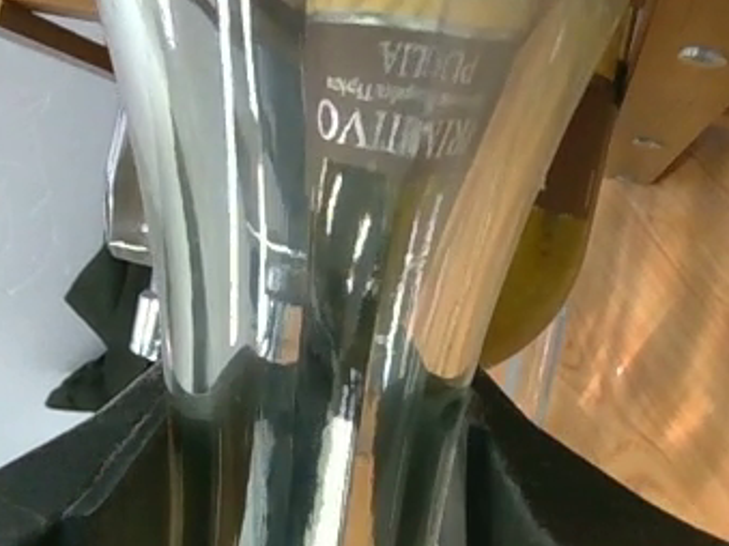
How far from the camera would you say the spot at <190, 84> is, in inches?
3.5 in
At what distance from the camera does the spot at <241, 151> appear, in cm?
9.1 cm
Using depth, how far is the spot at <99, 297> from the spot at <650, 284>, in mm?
504 mm
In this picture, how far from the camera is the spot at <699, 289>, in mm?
324 mm
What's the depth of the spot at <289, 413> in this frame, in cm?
10.2 cm
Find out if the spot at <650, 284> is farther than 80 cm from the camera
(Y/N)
N
